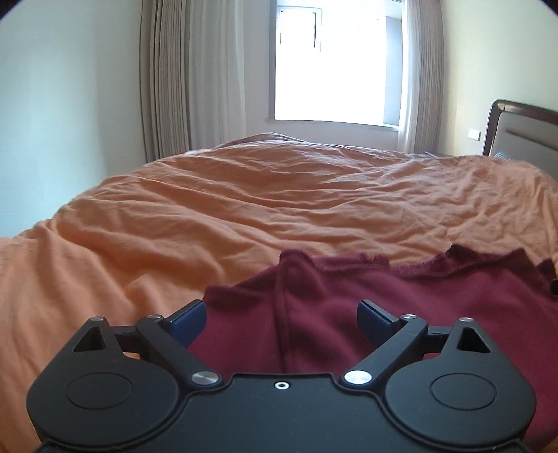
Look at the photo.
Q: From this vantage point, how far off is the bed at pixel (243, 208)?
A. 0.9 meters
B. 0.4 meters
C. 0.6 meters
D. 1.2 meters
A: B
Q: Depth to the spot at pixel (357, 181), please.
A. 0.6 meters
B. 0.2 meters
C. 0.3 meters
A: A
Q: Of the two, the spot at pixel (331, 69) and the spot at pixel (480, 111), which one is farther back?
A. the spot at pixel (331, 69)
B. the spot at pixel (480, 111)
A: A
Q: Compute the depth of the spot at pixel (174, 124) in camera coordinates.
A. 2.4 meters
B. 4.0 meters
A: A
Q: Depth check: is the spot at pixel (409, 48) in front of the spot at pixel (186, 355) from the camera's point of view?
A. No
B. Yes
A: A
